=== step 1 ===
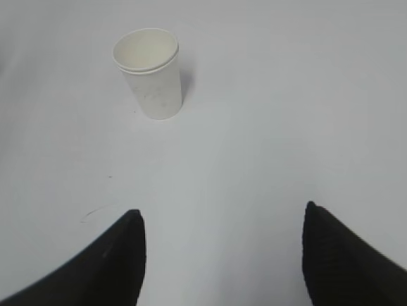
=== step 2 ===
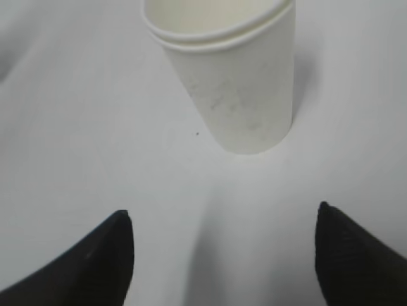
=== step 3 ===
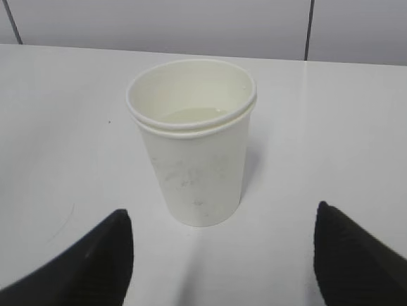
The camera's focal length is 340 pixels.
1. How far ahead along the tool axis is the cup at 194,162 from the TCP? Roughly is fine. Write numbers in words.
six centimetres
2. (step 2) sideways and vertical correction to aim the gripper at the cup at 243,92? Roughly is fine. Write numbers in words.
right one centimetre / up three centimetres
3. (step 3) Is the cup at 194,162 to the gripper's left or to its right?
left
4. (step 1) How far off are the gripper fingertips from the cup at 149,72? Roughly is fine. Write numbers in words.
twenty-eight centimetres
